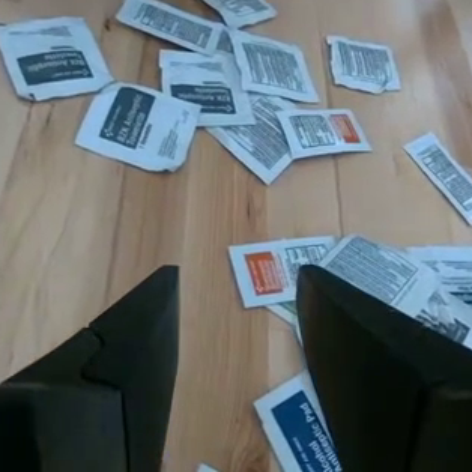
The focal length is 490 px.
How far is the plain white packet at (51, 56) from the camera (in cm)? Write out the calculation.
Real size: about 5.2 cm
Edges: (4, 65), (97, 49)
Apparent size = sqrt((97 - 4)^2 + (65 - 49)^2) = 94 px
Depth = focal length * real size / apparent size = 490 * 5.2 / 94 = 27.1 cm
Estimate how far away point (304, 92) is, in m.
0.309
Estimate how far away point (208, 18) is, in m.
0.321
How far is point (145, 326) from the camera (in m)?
0.074
